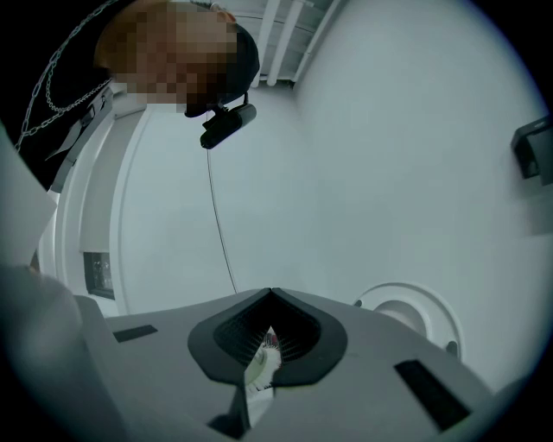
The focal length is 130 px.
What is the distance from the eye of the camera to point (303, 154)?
3.205 feet

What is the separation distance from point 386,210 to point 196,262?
3.469ft

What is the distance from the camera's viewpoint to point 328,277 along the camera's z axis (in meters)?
0.879

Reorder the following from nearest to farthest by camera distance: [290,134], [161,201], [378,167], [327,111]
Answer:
1. [378,167]
2. [161,201]
3. [327,111]
4. [290,134]

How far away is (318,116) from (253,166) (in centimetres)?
66.9

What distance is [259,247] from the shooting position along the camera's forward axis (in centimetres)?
79.0

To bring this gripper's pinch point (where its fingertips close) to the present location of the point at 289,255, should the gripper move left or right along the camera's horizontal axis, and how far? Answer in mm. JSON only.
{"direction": "right", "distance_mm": 97}

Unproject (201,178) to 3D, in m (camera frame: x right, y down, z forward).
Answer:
(-0.477, -0.283, 0.757)

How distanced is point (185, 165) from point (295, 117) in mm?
1023

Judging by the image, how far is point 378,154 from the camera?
52.3cm

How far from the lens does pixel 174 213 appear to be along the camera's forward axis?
0.686m

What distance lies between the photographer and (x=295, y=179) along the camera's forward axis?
921 mm

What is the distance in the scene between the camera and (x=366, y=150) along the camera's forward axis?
0.578 meters

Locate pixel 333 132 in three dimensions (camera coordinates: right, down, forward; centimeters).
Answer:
(40.1, -62.0, 75.9)

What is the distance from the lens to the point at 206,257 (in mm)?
702

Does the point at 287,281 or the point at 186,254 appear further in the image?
the point at 287,281

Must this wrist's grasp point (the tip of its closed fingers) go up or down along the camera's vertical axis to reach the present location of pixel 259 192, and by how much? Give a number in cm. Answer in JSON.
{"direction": "up", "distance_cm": 24.4}

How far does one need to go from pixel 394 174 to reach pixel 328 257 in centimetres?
66.5

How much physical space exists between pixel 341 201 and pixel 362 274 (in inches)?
18.31

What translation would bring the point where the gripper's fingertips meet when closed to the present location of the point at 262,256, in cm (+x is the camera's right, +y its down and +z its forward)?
(-7.7, 16.0, 67.9)

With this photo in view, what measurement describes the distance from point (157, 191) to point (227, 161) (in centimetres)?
50.7

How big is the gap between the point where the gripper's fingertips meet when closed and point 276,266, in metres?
0.727

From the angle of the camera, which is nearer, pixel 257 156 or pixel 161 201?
pixel 161 201

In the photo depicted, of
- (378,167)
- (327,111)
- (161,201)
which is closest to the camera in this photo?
(378,167)

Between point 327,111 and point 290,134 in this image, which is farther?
point 290,134

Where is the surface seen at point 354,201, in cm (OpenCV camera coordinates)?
(46.4, -12.1, 70.1)

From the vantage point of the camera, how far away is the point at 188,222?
2.307ft
